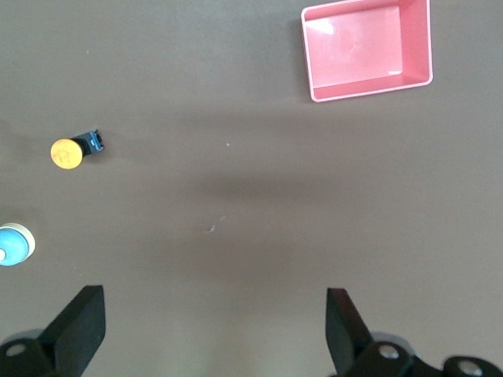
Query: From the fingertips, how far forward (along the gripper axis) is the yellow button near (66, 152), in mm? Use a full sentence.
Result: The gripper's remaining advance to be level with the yellow button near (66, 152) is 316 mm.
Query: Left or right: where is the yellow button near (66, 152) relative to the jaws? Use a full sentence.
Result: In this image, the yellow button near (66, 152) sits on the gripper's left.
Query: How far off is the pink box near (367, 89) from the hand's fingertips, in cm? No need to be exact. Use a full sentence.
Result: The distance from the fingertips to the pink box near (367, 89) is 38 cm.
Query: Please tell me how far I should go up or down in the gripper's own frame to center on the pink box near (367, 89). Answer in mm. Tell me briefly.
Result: Move the gripper 113 mm up.
